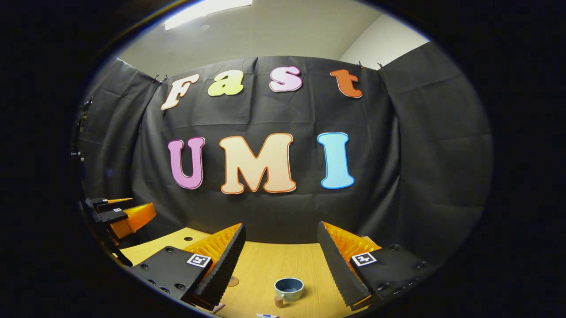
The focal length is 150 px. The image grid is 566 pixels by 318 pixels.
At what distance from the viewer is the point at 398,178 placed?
25.15 inches

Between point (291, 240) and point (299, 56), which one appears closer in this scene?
point (291, 240)

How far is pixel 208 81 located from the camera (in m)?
0.634

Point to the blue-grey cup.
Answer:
(288, 289)

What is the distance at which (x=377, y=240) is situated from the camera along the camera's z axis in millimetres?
594

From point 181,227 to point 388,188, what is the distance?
1.264 metres

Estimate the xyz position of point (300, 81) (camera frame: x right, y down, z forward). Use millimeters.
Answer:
(97, -550, 709)

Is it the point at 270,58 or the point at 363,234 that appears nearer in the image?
the point at 363,234

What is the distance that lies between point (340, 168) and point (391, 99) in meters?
0.733

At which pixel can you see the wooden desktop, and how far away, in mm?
(265, 269), 405 mm

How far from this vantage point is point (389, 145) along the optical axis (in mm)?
665

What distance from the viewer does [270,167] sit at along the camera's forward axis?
0.653 m

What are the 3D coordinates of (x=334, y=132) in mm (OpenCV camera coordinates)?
(256, -175, 675)

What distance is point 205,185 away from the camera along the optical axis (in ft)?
2.104

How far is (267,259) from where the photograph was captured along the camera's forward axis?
1.606 feet

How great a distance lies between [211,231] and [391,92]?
156.7cm

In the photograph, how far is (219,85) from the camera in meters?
0.641

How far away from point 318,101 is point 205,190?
80.1cm

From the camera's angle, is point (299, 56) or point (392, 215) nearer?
point (392, 215)
